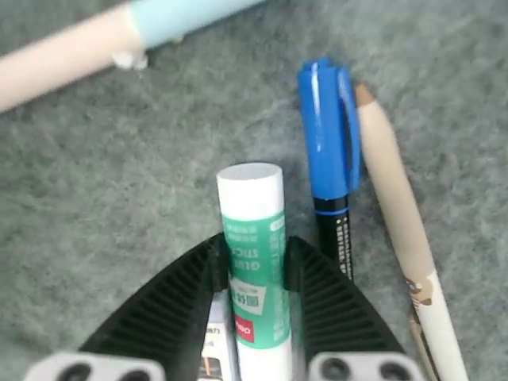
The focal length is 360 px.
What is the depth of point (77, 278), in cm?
13.3
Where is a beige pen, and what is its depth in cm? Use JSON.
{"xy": [382, 156], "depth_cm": 11.8}
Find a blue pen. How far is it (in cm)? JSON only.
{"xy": [325, 89], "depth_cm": 10.9}
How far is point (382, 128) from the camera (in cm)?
11.5
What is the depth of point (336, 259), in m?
0.13
